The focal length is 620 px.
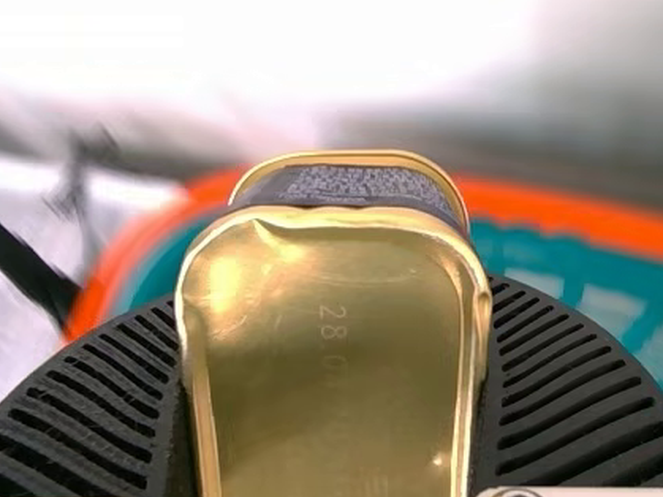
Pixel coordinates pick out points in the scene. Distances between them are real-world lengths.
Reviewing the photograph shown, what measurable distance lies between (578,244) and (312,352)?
0.524 feet

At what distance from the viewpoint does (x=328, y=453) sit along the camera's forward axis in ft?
0.33

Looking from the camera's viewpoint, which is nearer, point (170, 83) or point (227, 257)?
point (227, 257)

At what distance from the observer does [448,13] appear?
0.29m

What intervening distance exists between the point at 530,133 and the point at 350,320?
0.997 ft

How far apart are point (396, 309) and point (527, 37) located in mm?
242

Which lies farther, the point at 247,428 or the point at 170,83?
the point at 170,83

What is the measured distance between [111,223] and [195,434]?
1.335ft

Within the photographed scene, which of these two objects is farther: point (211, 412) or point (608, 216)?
point (608, 216)

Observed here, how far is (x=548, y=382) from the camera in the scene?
0.09 m

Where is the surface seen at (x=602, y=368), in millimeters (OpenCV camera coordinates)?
(44, 19, 95)

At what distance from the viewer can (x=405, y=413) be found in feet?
0.32

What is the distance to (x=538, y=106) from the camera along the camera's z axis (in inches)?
13.38

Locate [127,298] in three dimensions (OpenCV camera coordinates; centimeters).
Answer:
(-7.6, 1.9, 23.7)

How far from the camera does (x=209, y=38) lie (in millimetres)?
372

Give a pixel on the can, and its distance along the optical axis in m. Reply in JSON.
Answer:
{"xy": [333, 417], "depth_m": 0.100}

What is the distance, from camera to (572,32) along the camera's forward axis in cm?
28.0

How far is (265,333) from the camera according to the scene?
0.10m
